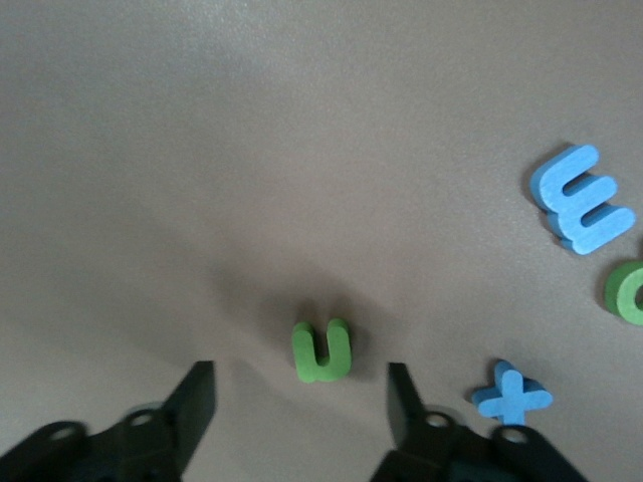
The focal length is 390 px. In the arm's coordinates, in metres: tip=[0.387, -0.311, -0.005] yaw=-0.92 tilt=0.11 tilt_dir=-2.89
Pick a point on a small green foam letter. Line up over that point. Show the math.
Small green foam letter: at (334, 367)
Where the gripper would land: (301, 387)
Offset right in the picture ≈ 0.015 m
Offset up in the picture ≈ 0.014 m
Picture right, in the arm's axes = (cos(yaw), sin(yaw)) = (cos(-0.92), sin(-0.92)) = (0.606, -0.796)
Picture up, in the arm's axes = (-sin(yaw), cos(yaw)) = (0.796, 0.606)
Move = offset right * picture right + offset up * picture up = 0.015 * (0.606, -0.796) + 0.014 * (0.796, 0.606) = (0.020, -0.003) m
Target = tip + move = (0.387, -0.311) + (0.020, -0.003) = (0.407, -0.314) m
Length of the move = sqrt(0.020^2 + (-0.003)^2) = 0.02022 m
Already lined up (within 0.02 m)? 0.02022 >= 0.02, so no
